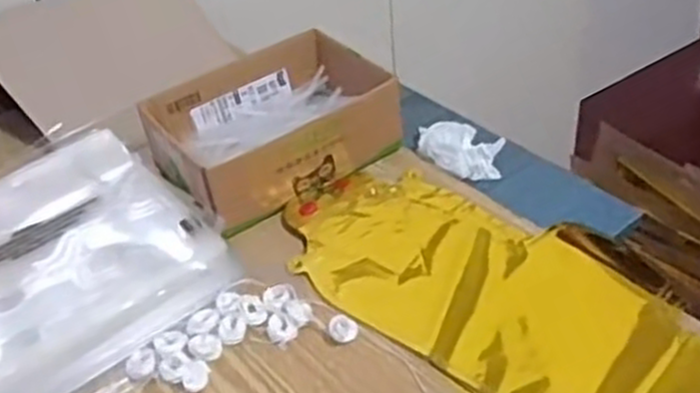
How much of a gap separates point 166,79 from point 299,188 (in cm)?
23.8

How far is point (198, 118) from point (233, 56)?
0.499 feet

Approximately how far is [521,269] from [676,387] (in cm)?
12.8

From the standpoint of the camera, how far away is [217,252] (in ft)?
1.929

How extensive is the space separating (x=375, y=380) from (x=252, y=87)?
1.008ft

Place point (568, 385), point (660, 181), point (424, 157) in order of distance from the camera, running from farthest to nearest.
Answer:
point (660, 181)
point (424, 157)
point (568, 385)

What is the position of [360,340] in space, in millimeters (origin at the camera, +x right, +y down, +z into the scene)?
(7, 96, 534)

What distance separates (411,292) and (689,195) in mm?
350

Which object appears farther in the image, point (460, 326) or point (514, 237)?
point (514, 237)

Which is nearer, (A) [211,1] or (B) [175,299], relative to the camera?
(B) [175,299]

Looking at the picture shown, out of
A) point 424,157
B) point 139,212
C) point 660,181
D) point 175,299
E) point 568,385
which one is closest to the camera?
point 568,385

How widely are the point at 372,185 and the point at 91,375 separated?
0.257m

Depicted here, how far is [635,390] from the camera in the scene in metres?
0.477

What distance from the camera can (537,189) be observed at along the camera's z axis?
0.677 m

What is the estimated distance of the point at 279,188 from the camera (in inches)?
24.60

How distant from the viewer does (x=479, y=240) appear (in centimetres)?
59.0

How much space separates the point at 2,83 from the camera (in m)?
0.715

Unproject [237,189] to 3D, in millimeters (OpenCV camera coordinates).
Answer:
(-86, -6, 605)

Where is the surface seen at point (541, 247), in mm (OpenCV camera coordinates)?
(138, 37, 582)

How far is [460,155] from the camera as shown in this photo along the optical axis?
2.172 ft

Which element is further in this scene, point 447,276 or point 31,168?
point 31,168

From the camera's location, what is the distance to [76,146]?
705mm

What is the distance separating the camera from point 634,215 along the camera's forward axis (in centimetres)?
63.6
